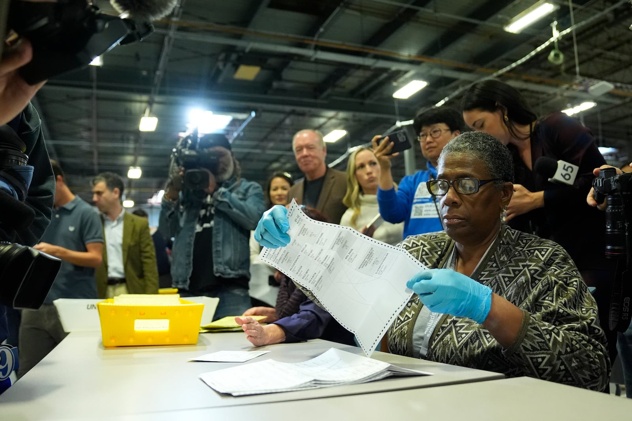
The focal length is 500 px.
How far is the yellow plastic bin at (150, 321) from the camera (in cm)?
144.8
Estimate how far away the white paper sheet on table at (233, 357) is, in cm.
118.8
